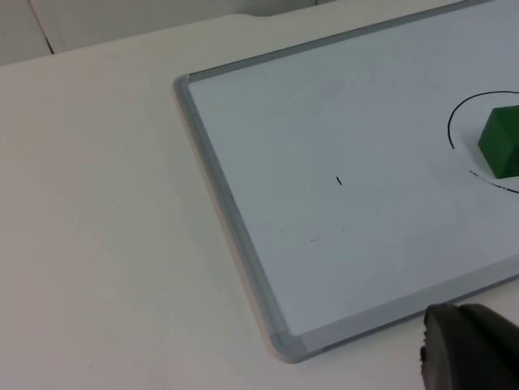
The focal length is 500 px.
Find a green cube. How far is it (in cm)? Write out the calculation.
Position in the image: (503, 141)
Opposite edges: (498, 107), (498, 178)
Size in pixels = 178 − 107 = 71 px
Physical size ≈ 6.9 cm
Distance from the camera = focal length × physical size ÷ size in pixels = 500 × 6.9 ÷ 71 = 48.6 cm
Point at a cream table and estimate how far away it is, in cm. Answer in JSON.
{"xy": [97, 227], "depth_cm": 49.4}
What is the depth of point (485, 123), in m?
0.549
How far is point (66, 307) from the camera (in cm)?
43.9
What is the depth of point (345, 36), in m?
0.673
